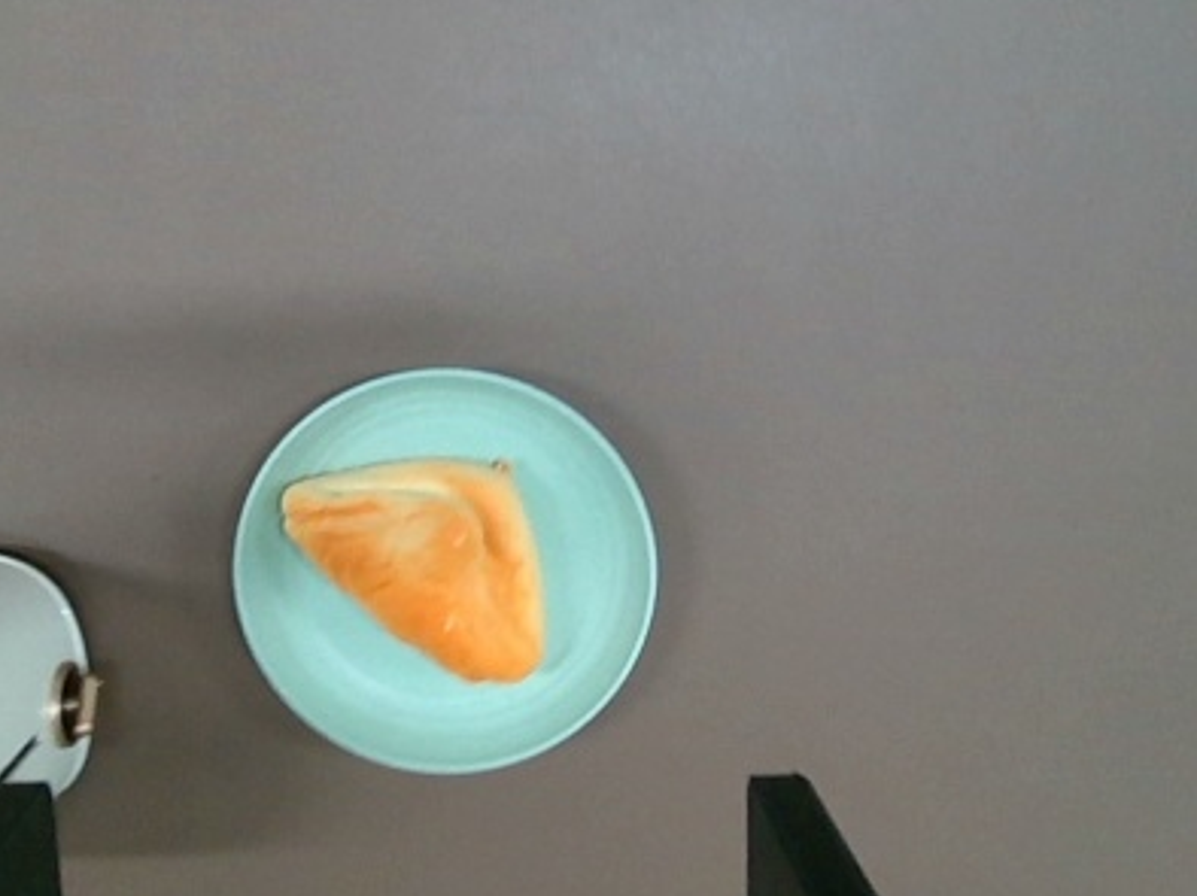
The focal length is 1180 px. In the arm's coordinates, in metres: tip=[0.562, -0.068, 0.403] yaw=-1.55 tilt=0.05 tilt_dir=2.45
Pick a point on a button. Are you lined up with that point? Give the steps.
Button: at (71, 703)
Spot straight below the gripper: (496, 341)
Gap right in the picture: about -0.202 m
Gap up in the picture: about -0.162 m
Picture right, in the arm's axes = (cos(yaw), sin(yaw)) = (cos(-1.55), sin(-1.55)) = (0.021, -1.000)
Picture up, in the arm's axes = (-sin(yaw), cos(yaw)) = (1.000, 0.021)
Move = gap right * picture right + gap up * picture up = -0.202 * (0.021, -1.000) + (-0.162) * (1.000, 0.021) = (-0.166, 0.199) m
New position = tip + move = (0.562, -0.068) + (-0.166, 0.199) = (0.396, 0.131) m
Distance to move = sqrt((-0.166)^2 + 0.199^2) = 0.259 m
Lined up (within 0.02 m)? 0.259 >= 0.02, so no
